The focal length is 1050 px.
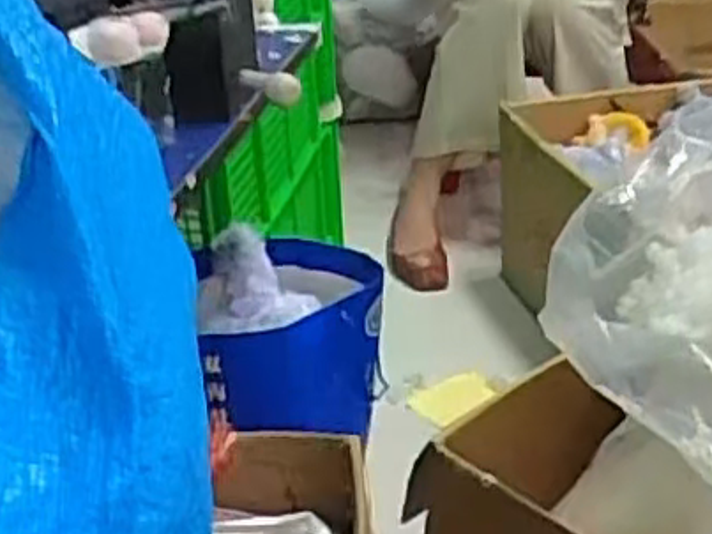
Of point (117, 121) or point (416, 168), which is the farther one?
point (416, 168)

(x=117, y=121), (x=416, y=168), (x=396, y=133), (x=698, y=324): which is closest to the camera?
(x=117, y=121)

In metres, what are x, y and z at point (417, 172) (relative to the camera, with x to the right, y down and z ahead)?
(0.105, -0.160, 1.774)

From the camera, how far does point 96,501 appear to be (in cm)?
36.5

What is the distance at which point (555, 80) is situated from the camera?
1871 millimetres

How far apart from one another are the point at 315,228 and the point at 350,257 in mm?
513

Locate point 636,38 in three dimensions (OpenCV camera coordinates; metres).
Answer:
(0.546, -0.447, 2.004)

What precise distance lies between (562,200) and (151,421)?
1.233m

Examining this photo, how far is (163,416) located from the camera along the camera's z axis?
430 mm

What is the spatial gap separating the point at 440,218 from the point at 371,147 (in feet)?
1.504

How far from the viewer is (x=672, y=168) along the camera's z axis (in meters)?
0.779

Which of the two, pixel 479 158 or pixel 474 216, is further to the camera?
pixel 474 216

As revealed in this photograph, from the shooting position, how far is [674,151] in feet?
2.554

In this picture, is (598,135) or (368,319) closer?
(368,319)

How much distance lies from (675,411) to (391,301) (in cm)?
97.0

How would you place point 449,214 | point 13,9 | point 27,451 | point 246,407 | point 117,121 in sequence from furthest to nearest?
point 449,214 → point 246,407 → point 117,121 → point 13,9 → point 27,451

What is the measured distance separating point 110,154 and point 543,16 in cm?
141.3

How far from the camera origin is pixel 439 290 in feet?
5.434

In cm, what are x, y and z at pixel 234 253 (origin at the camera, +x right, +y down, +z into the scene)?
(-12.3, -1.4, 109.9)

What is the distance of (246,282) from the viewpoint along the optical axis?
109.4 cm

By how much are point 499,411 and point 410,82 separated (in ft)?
4.100

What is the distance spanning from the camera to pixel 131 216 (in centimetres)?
45.4

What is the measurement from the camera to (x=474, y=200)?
1.967 m
